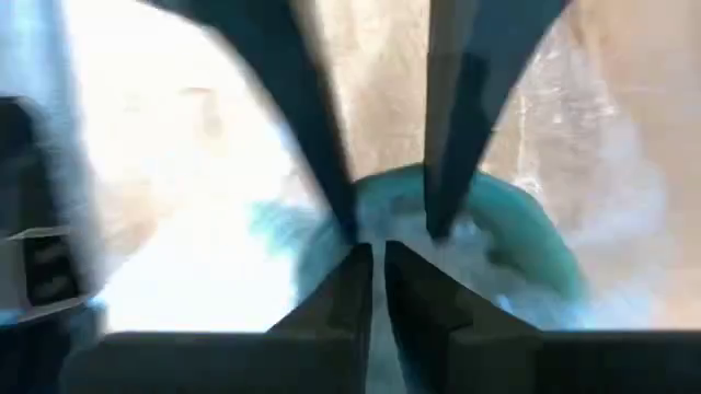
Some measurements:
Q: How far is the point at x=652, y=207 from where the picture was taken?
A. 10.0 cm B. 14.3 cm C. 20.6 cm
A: C
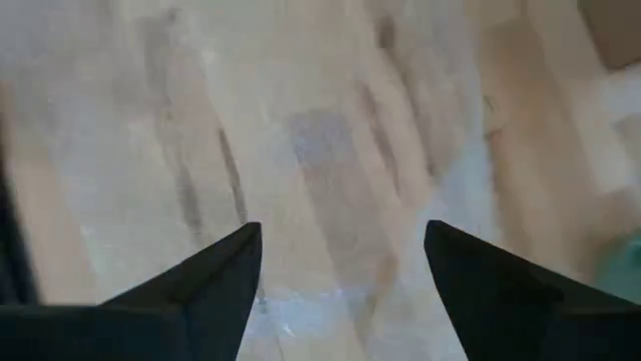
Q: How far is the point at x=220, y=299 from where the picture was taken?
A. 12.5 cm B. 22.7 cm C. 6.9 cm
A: C
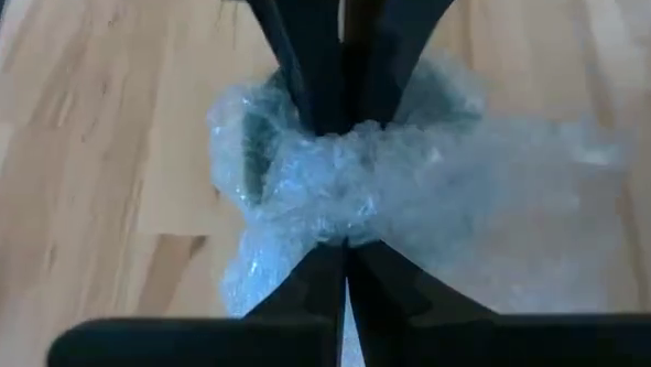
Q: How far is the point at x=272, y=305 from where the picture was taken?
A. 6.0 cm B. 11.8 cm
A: A
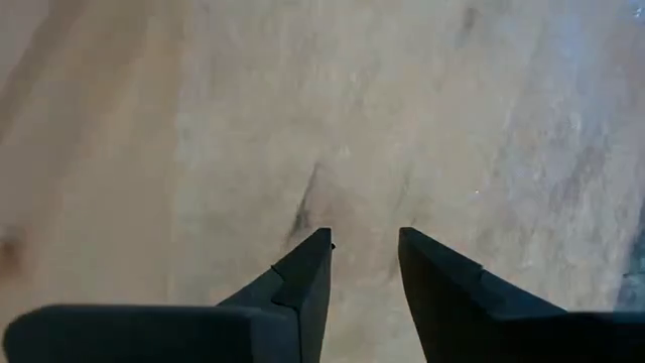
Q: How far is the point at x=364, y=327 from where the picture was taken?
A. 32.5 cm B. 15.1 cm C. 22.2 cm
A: B
